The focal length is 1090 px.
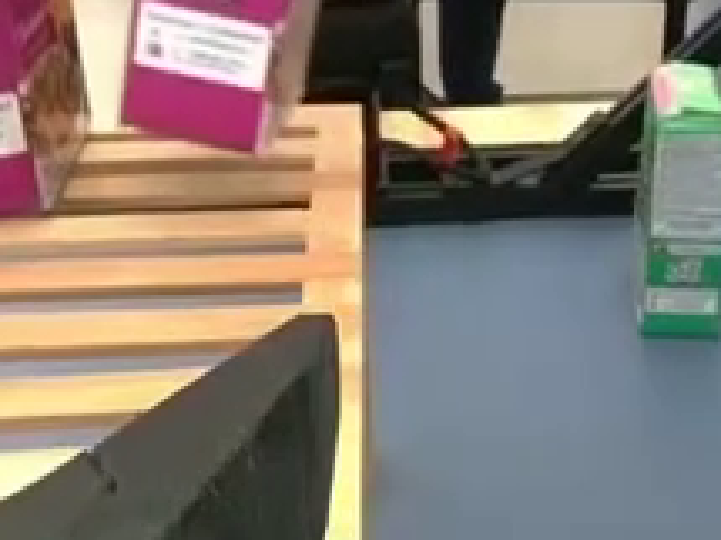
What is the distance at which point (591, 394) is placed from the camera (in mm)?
513

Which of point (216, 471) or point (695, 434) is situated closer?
point (216, 471)

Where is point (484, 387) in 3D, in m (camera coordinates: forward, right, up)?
(0.523, 0.061, -0.055)

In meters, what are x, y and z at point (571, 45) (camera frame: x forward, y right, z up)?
(2.876, 0.577, 0.612)

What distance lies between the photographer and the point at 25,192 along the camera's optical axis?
32.9 cm

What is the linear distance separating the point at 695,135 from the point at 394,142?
0.24 meters

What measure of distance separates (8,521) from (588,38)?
297.0 cm

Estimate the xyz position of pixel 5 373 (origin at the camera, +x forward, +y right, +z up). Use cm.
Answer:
(29.0, -8.9, -2.6)

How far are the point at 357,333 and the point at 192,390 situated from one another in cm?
19.2

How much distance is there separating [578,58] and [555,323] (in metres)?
2.35

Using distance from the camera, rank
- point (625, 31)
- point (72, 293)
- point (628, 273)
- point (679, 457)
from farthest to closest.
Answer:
1. point (625, 31)
2. point (628, 273)
3. point (679, 457)
4. point (72, 293)

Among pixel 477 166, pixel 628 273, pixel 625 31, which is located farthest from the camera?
pixel 625 31

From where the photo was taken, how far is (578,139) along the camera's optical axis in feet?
2.13

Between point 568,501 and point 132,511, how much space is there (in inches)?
16.12

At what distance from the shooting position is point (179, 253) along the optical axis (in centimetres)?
32.4

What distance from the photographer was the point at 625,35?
9.534ft

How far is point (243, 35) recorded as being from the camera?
0.31 meters

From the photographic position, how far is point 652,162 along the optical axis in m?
0.50

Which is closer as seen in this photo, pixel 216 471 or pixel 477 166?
pixel 216 471

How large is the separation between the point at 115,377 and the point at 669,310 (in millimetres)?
344

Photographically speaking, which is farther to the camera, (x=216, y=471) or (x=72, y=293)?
(x=72, y=293)

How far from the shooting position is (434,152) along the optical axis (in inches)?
26.53

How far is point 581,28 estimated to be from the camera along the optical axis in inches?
116.55
